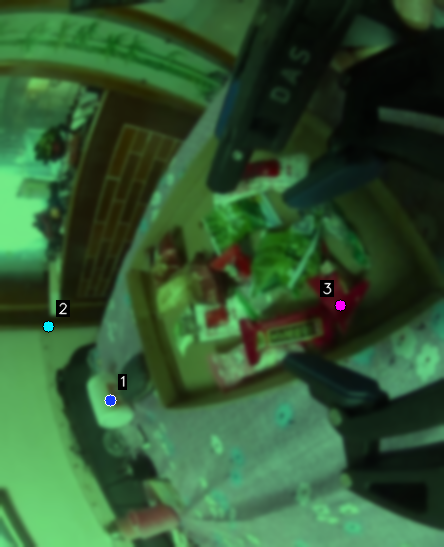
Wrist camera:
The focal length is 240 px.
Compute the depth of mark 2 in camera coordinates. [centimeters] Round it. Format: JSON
{"answer_cm": 129}
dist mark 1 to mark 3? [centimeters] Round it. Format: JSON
{"answer_cm": 48}
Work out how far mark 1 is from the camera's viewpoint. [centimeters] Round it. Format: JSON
{"answer_cm": 41}
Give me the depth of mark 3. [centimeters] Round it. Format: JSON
{"answer_cm": 13}
